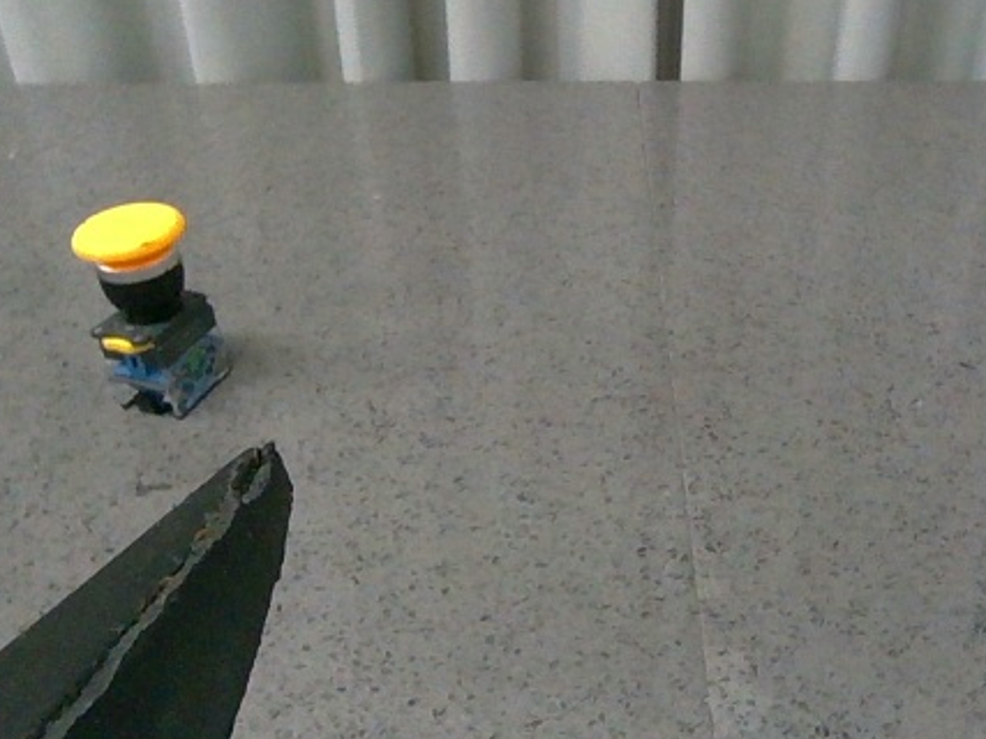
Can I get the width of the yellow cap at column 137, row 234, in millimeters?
37 mm
